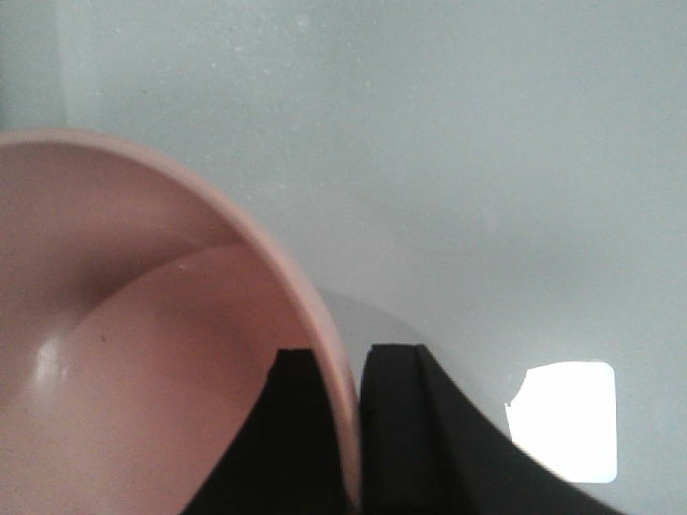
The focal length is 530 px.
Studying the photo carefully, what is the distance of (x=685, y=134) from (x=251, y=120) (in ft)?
0.456

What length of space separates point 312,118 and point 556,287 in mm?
98

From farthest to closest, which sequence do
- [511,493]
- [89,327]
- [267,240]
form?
[267,240], [89,327], [511,493]

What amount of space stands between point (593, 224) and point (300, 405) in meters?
0.123

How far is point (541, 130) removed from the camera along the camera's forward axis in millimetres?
172

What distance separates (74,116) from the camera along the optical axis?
196 mm

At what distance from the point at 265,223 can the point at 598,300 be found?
11.2 cm

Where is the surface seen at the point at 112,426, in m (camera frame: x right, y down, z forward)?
(-0.064, 0.051, 0.149)

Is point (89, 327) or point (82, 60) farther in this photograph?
point (82, 60)

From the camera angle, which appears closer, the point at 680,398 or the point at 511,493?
the point at 511,493

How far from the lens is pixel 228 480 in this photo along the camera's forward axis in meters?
0.072

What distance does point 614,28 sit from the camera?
6.58 inches

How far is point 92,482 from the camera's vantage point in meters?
0.145

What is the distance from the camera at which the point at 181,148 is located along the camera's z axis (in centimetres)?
18.9

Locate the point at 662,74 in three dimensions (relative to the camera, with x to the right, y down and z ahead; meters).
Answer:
(0.100, -0.053, 0.165)

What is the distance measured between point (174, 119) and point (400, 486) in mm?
155

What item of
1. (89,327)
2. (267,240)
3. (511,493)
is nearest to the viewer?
(511,493)

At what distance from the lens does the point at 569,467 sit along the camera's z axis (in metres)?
0.172

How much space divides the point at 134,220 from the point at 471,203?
10.4 centimetres

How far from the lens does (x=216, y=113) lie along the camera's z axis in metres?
0.187

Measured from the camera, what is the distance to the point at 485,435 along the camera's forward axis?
3.12 inches

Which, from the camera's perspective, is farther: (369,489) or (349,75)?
(349,75)

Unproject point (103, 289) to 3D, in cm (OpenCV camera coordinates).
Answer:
(-6.7, 1.3, 15.1)
